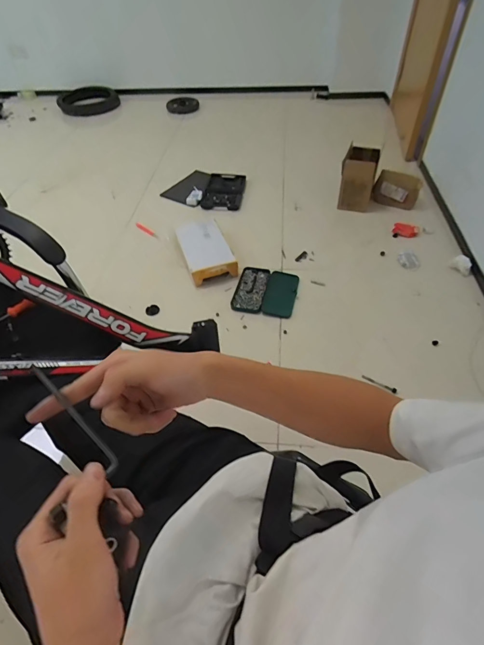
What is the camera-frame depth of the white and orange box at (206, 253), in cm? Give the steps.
Edges: (196, 222), (217, 276)
True size parallel to the image plane ~ 25.4 cm
Size in pixels = sqrt((217 - 196)**2 + (276 - 222)**2) = 58 px
Focal length ~ 370 px
Distance = focal length * true size / size in pixels = 370 * 25.4 / 58 = 162.0 cm
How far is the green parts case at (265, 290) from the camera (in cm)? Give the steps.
Edges: (235, 288), (296, 297)
True size parallel to the image plane ~ 25.2 cm
Size in pixels = sqrt((296 - 235)**2 + (297 - 288)**2) = 62 px
Distance = focal length * true size / size in pixels = 370 * 25.2 / 62 = 150.4 cm
